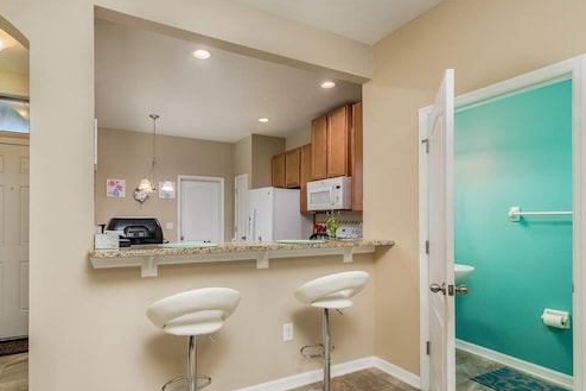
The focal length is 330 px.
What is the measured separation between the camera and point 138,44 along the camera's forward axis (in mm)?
2625

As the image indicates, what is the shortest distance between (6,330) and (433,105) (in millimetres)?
4389

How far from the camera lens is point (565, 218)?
2728 mm

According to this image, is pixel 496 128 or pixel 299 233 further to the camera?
pixel 299 233

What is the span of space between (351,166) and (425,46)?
140cm

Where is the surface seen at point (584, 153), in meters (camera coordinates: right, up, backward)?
(1.36, 0.19, -1.73)

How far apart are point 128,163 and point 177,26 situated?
3.51 metres

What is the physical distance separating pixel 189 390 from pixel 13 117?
3.44 metres

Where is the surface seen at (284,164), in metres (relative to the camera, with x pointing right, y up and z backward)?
(-0.17, 0.47, -5.20)

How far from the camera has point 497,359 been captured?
3.04 meters

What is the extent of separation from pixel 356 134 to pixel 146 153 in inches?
132

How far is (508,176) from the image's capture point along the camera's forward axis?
3.08 meters

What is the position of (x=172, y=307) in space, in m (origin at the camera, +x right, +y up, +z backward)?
(-0.57, -0.53, -1.48)

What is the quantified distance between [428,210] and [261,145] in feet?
11.6

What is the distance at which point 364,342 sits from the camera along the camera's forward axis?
2748 millimetres

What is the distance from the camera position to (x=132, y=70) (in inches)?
120

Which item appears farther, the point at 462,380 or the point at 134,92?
the point at 134,92

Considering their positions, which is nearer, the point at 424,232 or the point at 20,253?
the point at 424,232

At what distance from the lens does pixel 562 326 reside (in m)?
2.62

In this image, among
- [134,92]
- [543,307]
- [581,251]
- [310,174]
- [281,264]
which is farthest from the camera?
[310,174]

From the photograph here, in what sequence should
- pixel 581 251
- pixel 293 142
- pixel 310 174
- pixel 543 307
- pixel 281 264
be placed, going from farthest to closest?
pixel 293 142 > pixel 310 174 > pixel 543 307 > pixel 281 264 > pixel 581 251

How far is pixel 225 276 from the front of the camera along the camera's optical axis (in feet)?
6.92

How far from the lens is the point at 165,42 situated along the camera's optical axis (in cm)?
261
